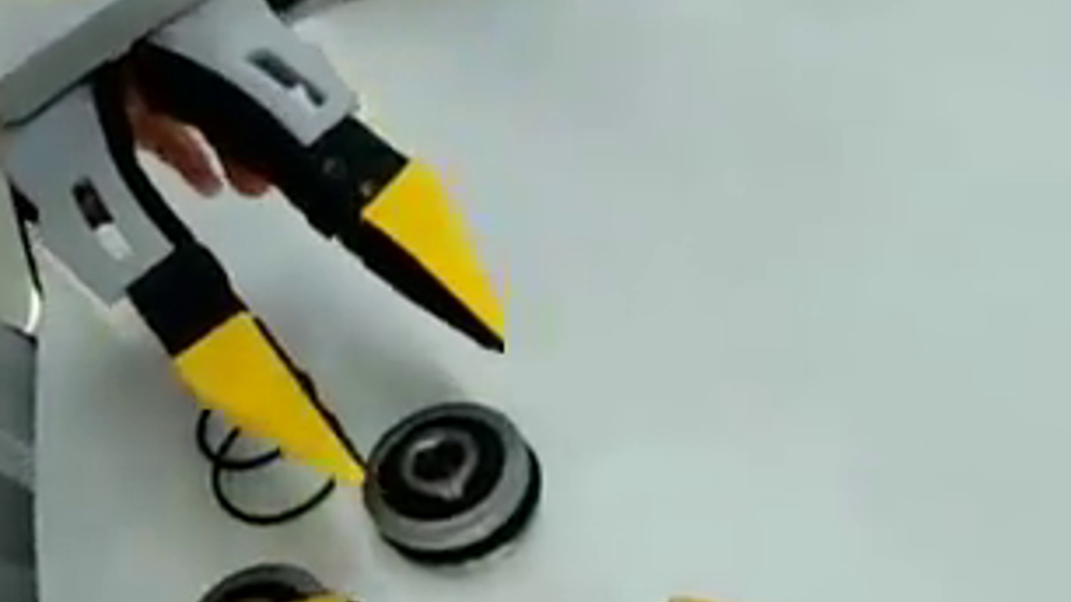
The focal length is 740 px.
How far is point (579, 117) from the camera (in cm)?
33.2
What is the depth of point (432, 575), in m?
0.16
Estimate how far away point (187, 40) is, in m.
0.18
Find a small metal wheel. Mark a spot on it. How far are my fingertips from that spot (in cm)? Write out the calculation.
Where the fingertips would meet: pixel (533, 582), depth: about 12.5 cm
Small metal wheel: pixel (453, 484), depth: about 16.2 cm
Ahead = object depth - fingertip depth = 16.2 - 12.5 = 3.7 cm
Right of the fingertips: about -1.7 cm
Down from the fingertips: about -0.7 cm
Total distance = sqrt(ahead^2 + right^2 + down^2) = sqrt(3.7^2 + (-1.7)^2 + (-0.7)^2) = 4.1 cm
